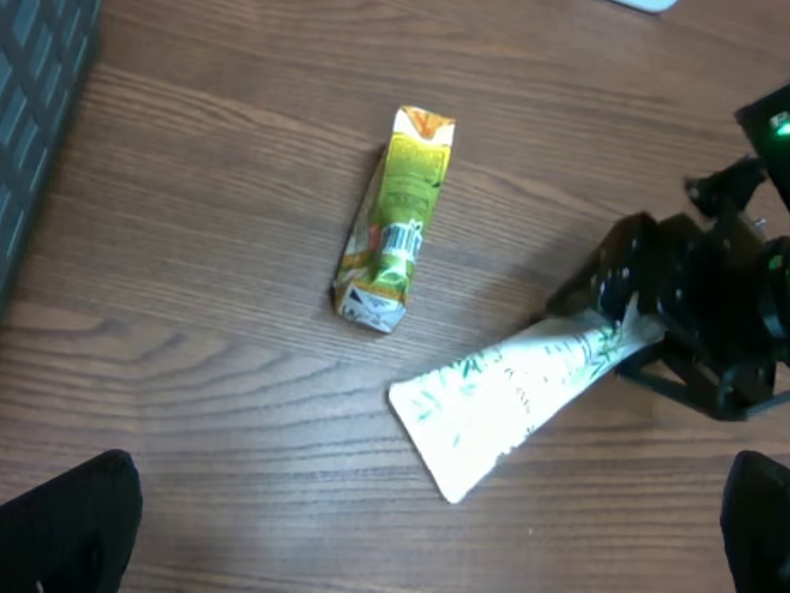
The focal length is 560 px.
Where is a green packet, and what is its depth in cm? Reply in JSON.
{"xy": [372, 285], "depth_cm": 31.0}
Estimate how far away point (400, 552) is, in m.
0.32
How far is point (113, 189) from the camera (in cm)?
33.7
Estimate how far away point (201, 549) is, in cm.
29.4
